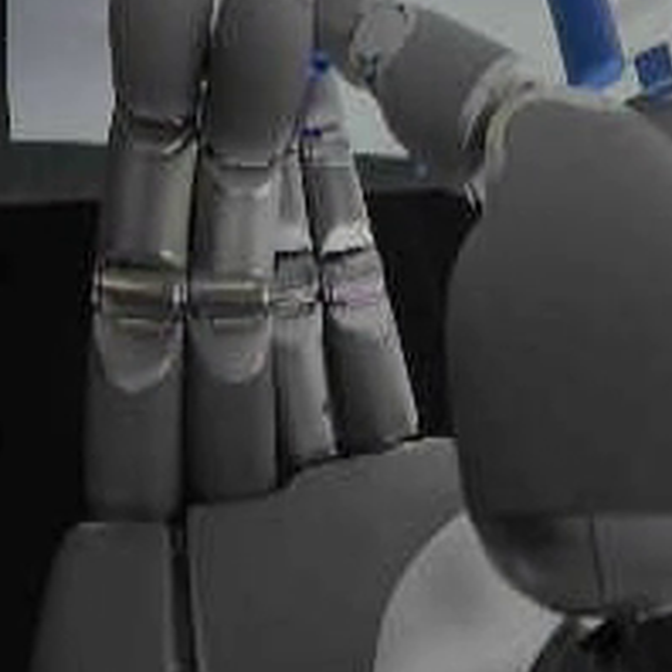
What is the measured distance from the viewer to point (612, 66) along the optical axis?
88 millimetres

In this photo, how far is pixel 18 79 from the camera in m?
0.126

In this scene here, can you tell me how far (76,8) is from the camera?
0.330ft

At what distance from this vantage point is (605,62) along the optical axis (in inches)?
3.42

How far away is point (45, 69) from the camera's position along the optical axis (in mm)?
125

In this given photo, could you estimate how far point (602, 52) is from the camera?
87 mm

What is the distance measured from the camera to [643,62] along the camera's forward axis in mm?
188

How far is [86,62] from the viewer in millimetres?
128
